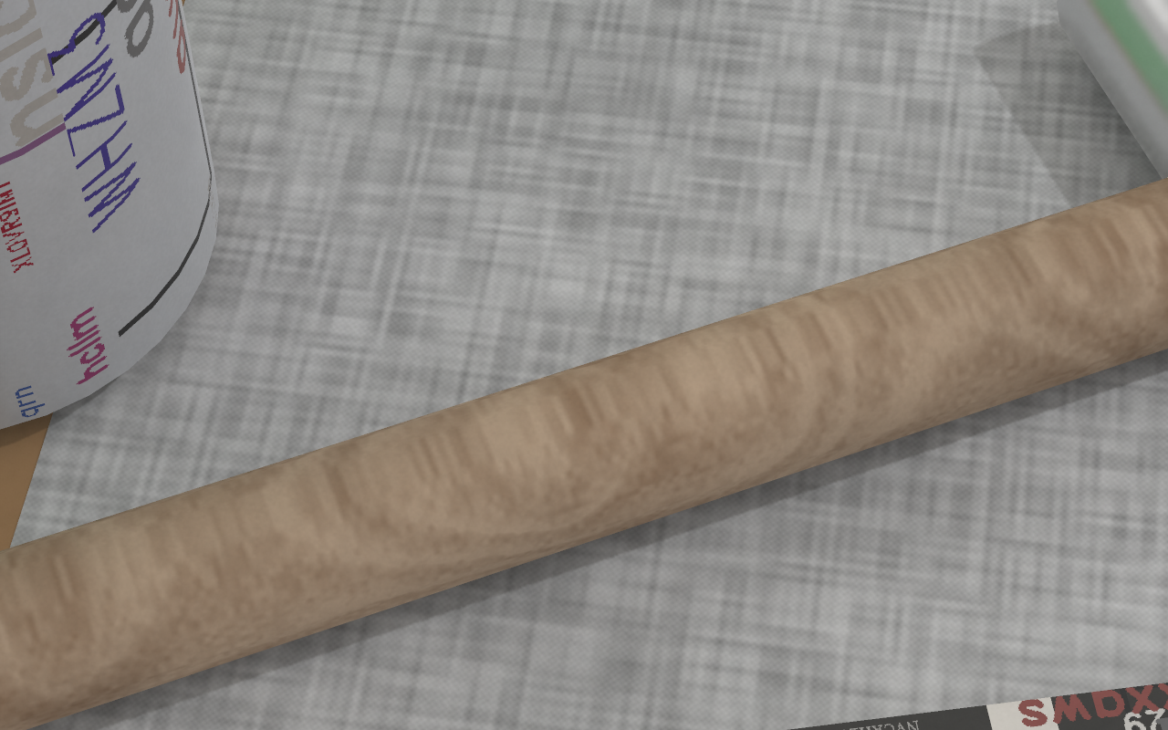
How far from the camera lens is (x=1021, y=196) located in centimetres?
44.2

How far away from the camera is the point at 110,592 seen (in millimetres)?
372

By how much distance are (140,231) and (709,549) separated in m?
0.096

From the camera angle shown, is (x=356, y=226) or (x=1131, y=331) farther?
(x=356, y=226)

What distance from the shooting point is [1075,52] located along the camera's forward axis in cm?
46.0

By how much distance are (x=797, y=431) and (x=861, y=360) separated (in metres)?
0.014

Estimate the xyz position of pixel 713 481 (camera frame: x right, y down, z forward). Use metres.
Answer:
(0.019, 0.017, 0.393)

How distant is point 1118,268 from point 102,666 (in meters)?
0.158

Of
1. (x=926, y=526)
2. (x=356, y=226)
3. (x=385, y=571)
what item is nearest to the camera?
(x=385, y=571)

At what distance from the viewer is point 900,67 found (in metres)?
0.459

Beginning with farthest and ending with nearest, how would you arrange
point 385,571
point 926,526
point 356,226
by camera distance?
1. point 356,226
2. point 926,526
3. point 385,571

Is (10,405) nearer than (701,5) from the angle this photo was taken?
Yes

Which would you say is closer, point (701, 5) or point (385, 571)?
point (385, 571)

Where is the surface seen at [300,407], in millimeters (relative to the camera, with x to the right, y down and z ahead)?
(-44, 7, 420)

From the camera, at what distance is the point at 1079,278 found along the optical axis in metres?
0.402

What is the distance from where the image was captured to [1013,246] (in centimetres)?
40.5

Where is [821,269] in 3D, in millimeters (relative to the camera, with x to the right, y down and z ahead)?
(38, -15, 434)

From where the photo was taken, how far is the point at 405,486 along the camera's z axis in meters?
0.381

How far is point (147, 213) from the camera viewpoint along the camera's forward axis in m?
0.399

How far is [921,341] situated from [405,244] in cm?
9.0

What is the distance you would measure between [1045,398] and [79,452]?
5.83 inches

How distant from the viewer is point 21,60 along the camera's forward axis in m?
0.356
